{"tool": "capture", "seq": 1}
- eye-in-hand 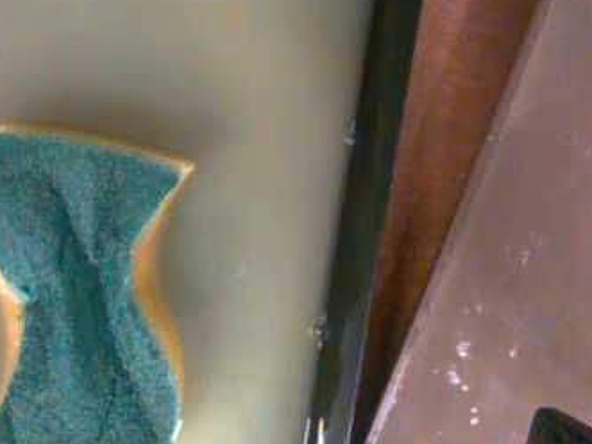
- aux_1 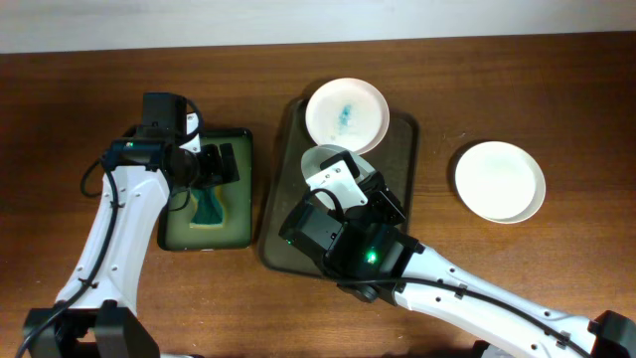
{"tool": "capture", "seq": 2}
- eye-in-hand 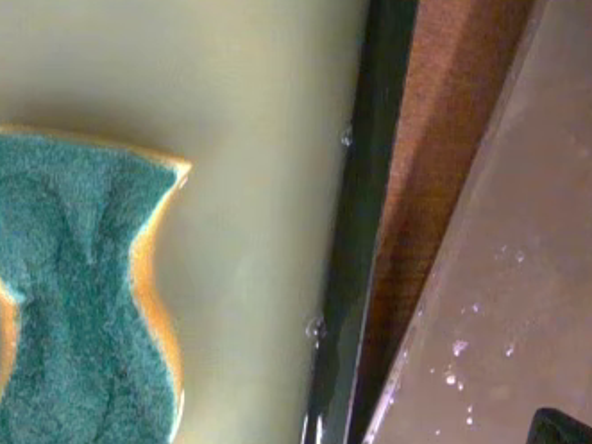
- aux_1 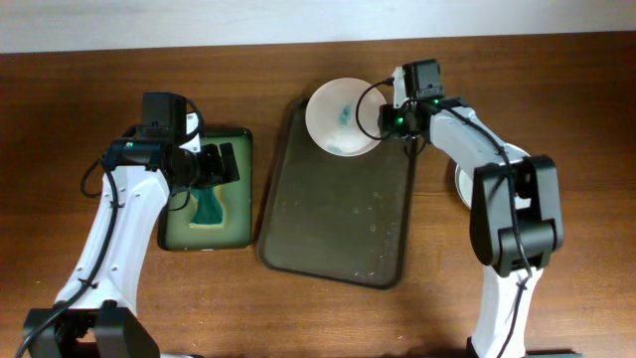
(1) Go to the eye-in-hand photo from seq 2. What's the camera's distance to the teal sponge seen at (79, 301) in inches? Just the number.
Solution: 7.4
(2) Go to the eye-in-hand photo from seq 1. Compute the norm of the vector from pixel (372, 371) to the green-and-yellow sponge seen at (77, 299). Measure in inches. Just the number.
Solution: 5.1
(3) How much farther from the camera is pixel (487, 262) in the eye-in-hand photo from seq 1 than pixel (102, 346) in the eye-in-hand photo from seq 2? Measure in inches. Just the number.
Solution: 2.9
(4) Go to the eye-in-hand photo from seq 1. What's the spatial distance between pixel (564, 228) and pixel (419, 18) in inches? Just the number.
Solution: 4.6
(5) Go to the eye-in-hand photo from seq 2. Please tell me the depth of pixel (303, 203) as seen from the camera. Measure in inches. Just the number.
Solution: 9.1
